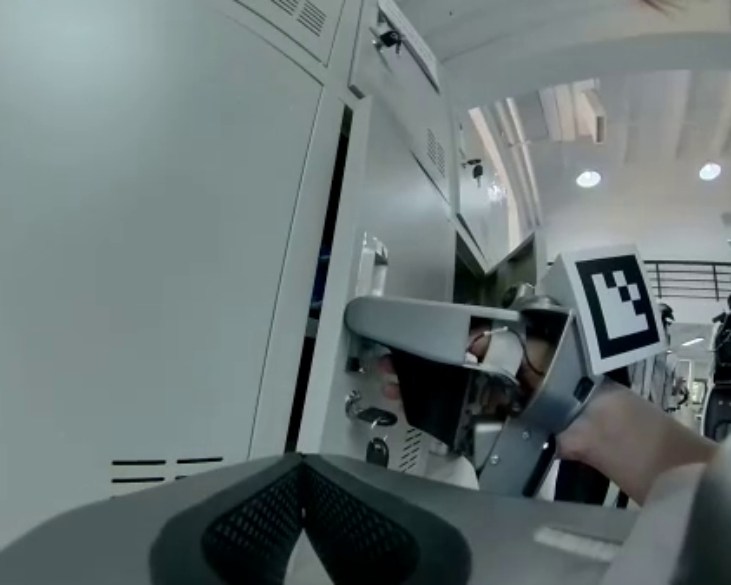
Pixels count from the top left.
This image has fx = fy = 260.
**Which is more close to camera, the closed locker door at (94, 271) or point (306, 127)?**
The closed locker door at (94, 271)

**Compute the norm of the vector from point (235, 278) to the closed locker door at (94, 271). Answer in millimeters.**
Approximately 78 millimetres

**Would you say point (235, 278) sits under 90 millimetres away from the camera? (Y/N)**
N

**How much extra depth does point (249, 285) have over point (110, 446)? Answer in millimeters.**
Approximately 75 millimetres

